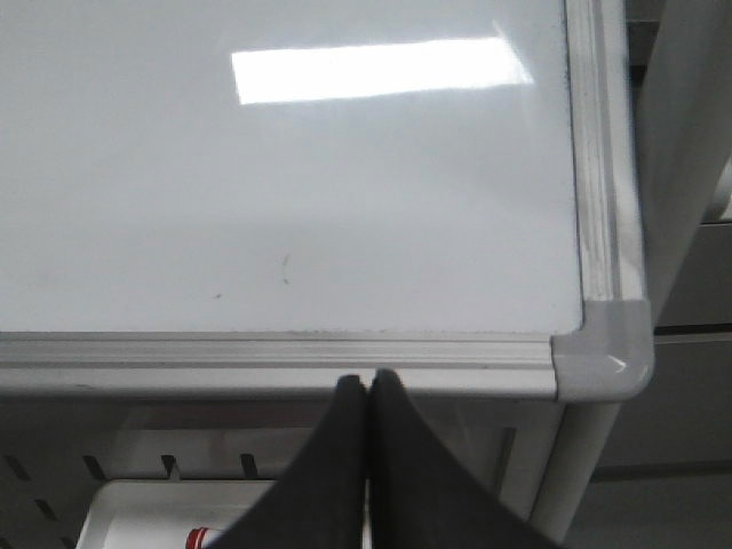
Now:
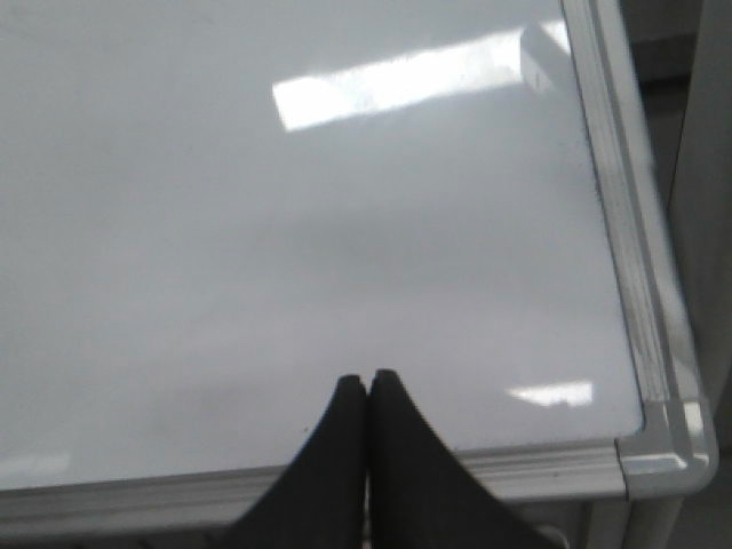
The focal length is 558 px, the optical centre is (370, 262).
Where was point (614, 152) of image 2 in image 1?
[589, 40]
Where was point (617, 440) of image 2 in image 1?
[552, 338]
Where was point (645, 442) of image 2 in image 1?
[582, 341]
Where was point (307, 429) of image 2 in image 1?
[216, 297]
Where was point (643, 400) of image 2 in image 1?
[584, 299]
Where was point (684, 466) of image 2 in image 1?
[620, 368]
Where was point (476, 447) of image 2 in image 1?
[402, 331]
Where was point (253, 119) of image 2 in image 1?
out of view
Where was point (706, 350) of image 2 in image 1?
[655, 255]
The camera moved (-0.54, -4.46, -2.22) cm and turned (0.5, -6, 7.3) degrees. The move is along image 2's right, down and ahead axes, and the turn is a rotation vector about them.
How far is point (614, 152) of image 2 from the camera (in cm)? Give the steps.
Match in image 1: (589, 40)
Lens distortion: small
Corrected for the turn = (589, 40) rotated by (-0.5, 6, -7.3) degrees = (627, 5)
Shift in y = 5 - 152 = -147 px
Pixels from centre = 5 - 262 = -257 px
Depth = (focal length * move down - pixels from centre * move ahead) / shift = (558 * (-4.46) - (-257) * (-2.22)) / (-147) = (-2488.68 - 570.54) / (-147) = -3059.22 / (-147) = 20.8 cm
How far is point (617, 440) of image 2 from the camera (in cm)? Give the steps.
Match in image 1: (552, 338)
Lens distortion: small
Corrected for the turn = (552, 338) rotated by (-0.5, 6, -7.3) degrees = (628, 318)
Shift in y = 318 - 440 = -122 px
Pixels from centre = 318 - 262 = 56 px
Depth = (focal length * move down - pixels from centre * move ahead) / shift = (558 * (-4.46) - 56 * (-2.22)) / (-122) = (-2488.68 - (-124.32)) / (-122) = -2364.36 / (-122) = 19.4 cm
